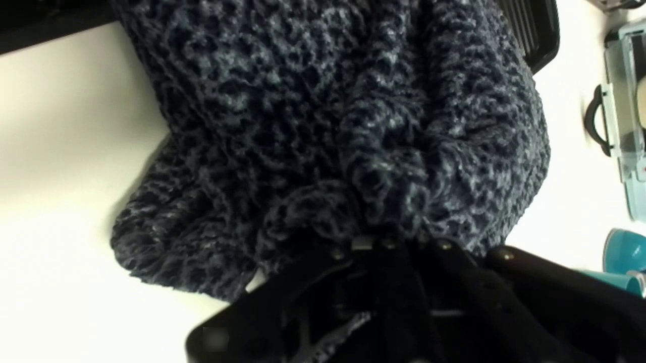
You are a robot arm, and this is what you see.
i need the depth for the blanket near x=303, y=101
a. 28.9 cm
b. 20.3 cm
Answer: b
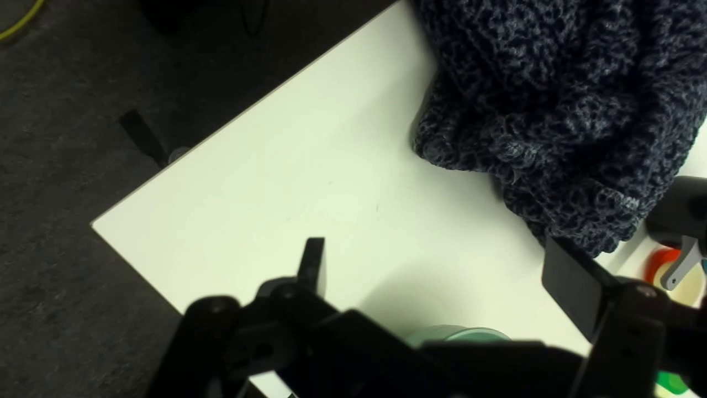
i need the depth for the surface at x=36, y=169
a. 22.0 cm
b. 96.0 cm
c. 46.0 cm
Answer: b
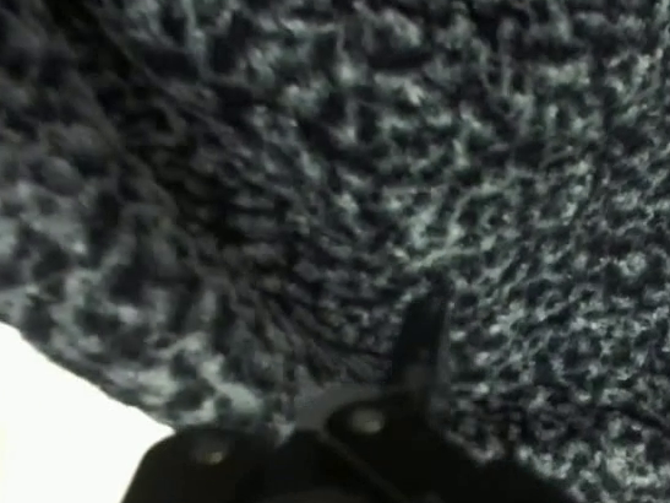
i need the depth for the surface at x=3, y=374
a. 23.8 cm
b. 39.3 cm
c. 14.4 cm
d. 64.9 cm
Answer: b
